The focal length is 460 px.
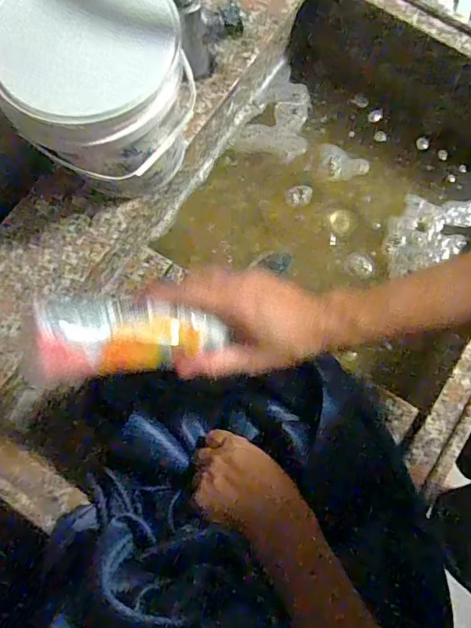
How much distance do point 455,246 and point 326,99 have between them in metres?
0.310

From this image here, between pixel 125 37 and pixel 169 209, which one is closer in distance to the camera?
pixel 125 37

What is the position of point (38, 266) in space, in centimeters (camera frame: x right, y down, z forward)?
(-23.9, -6.3, 56.9)

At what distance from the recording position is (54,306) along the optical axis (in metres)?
0.556

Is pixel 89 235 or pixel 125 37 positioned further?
pixel 89 235

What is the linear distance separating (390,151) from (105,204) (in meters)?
0.451

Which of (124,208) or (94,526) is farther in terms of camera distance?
(124,208)

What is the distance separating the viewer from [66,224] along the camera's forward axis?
22.63 inches

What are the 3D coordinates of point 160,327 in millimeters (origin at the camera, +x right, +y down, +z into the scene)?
(-62, 8, 388)

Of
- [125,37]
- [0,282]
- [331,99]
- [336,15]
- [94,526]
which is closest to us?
[125,37]

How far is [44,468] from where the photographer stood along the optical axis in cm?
53.5

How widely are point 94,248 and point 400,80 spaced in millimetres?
521

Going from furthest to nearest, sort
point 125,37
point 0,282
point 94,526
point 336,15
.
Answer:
point 336,15 → point 0,282 → point 94,526 → point 125,37

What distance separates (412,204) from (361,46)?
25.3cm

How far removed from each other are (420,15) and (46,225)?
1.920 ft

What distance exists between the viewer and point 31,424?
0.544m

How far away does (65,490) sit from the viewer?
52.9 cm

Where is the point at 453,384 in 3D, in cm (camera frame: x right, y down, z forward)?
(25.4, 7.7, 53.2)

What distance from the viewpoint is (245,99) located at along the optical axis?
71.4 centimetres

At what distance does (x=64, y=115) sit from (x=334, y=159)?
0.446m

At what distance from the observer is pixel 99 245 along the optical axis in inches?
22.49

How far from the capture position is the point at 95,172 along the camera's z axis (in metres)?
0.471

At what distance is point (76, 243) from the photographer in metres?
0.572
